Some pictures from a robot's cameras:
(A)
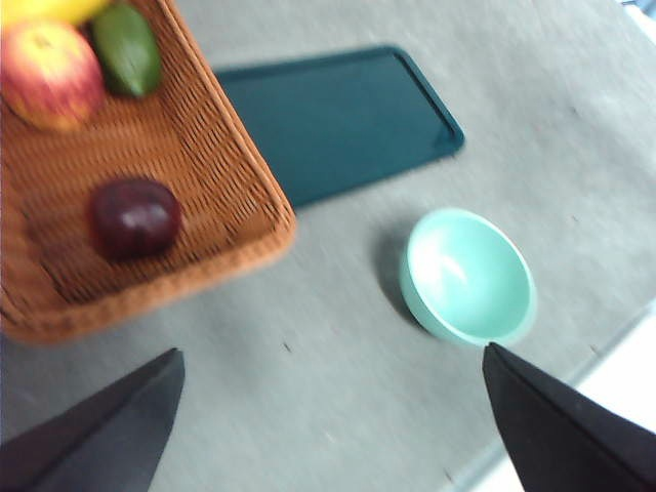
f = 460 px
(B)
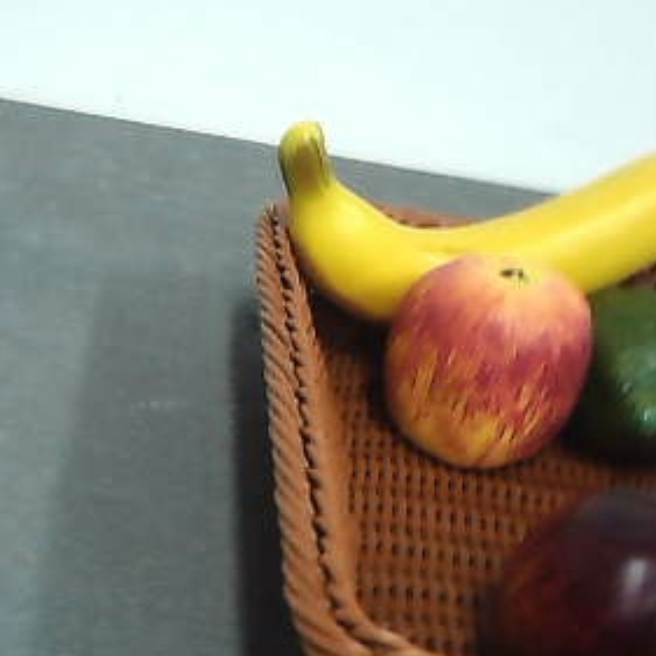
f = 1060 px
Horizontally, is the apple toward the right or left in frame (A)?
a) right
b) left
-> b) left
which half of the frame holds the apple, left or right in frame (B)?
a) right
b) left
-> a) right
